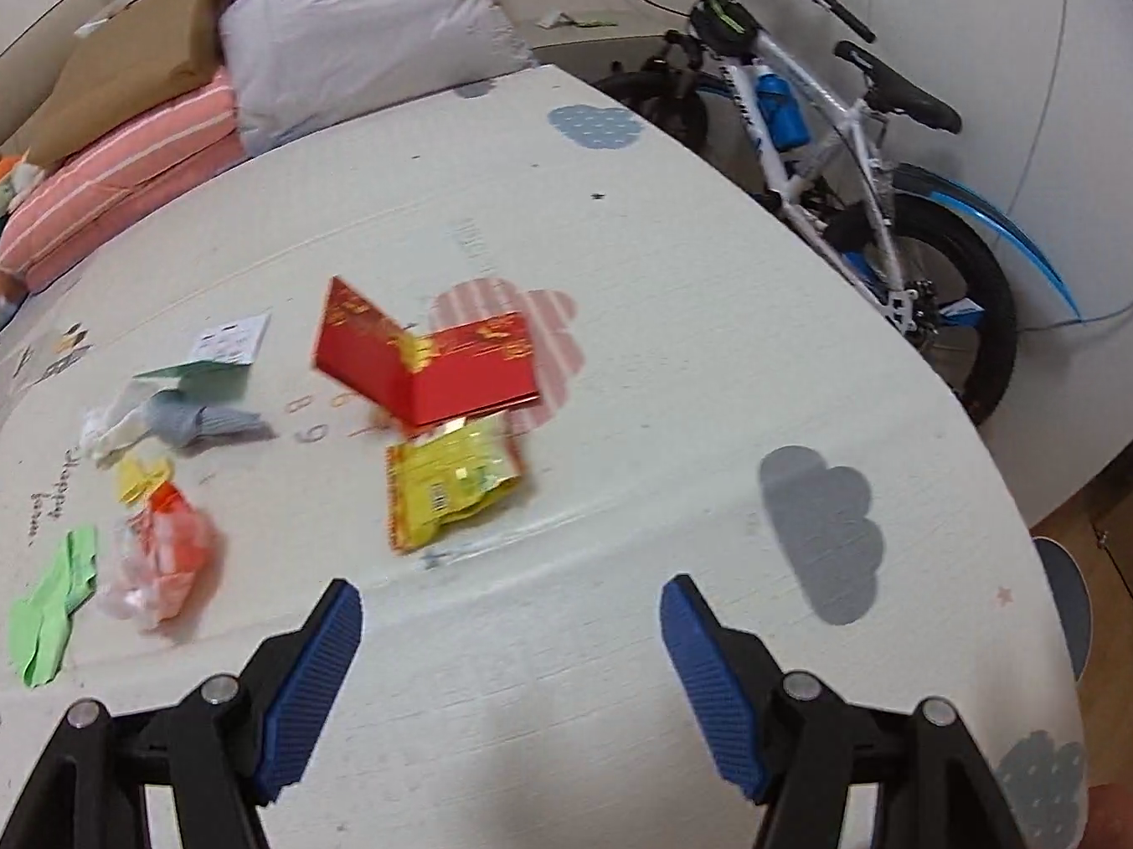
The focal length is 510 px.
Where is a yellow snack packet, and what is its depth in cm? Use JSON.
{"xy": [444, 475], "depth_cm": 27.2}
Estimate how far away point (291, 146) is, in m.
0.671
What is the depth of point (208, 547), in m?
0.298
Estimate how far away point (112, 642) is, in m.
0.270
